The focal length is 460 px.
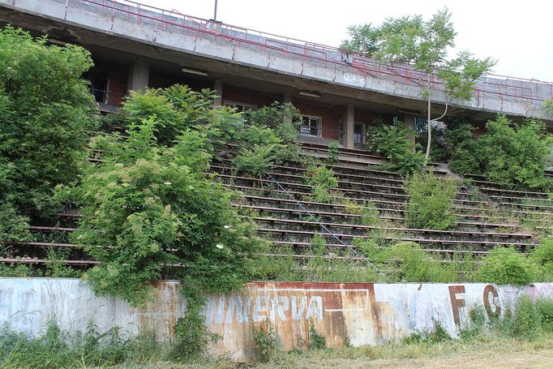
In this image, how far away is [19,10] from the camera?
55.3 ft

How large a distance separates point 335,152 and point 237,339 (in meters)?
14.5

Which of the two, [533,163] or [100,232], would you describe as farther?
[533,163]

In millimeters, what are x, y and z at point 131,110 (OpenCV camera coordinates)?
(-4756, -2425, 14961)

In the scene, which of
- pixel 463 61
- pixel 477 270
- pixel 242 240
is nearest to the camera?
pixel 242 240

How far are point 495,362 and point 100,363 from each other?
20.7ft

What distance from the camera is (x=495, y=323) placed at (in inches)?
396

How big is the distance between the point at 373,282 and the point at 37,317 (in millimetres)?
6143

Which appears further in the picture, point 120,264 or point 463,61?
point 463,61

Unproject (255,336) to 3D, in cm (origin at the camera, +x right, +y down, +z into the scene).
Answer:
(-35, 257, 771)

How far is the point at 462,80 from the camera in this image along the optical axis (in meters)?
23.9

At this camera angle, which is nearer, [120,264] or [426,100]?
[120,264]

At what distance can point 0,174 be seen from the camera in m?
8.74

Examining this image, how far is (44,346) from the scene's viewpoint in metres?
6.31

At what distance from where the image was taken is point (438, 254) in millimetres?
13688

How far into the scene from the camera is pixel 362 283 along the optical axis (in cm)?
909

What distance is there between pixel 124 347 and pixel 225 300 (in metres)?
1.76

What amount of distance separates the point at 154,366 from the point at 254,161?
1077 cm

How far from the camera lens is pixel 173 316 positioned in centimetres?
731

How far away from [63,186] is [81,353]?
4355 mm

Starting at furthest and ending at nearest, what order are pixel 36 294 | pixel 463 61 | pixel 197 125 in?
1. pixel 463 61
2. pixel 197 125
3. pixel 36 294

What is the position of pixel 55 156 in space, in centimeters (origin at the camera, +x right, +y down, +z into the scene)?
(-480, -60, 990)

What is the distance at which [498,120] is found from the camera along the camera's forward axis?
25094 millimetres
